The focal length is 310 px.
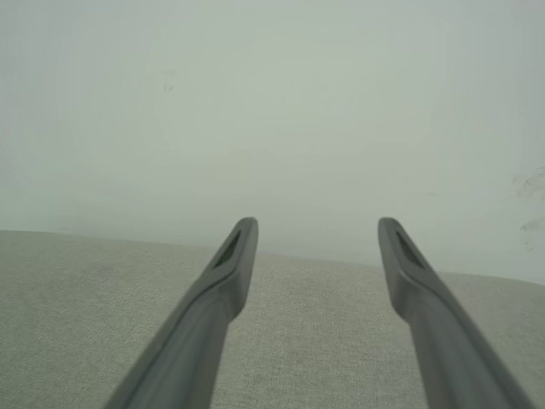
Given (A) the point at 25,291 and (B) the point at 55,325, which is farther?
(A) the point at 25,291

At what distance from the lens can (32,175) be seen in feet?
2.611

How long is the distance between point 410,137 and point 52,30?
0.743m

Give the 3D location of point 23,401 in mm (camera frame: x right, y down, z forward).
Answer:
(-206, 163, 264)

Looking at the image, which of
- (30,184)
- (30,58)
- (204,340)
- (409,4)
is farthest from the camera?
(30,184)

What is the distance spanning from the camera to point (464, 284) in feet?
1.323

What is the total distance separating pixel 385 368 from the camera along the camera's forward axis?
273 mm

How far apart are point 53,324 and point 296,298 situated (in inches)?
10.50

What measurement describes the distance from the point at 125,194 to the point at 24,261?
0.934ft

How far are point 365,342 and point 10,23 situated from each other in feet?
2.956

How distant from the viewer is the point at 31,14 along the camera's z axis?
25.82 inches

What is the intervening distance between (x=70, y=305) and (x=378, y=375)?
0.350 m

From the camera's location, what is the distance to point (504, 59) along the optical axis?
46.7 cm

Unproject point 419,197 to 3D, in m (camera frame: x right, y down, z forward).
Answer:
(0.295, -0.016, 0.578)

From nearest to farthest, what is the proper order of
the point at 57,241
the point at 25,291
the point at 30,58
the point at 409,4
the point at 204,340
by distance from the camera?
the point at 204,340
the point at 25,291
the point at 409,4
the point at 57,241
the point at 30,58

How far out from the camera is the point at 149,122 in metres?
0.671

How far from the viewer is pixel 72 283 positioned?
42.2 cm

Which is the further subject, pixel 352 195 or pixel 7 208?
pixel 7 208

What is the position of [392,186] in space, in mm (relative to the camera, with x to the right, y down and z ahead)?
(241, -37, 585)

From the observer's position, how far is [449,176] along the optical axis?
1.809 ft

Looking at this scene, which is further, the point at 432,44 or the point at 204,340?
the point at 432,44

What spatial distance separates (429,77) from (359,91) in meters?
0.124

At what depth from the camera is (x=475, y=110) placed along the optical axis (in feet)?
1.653
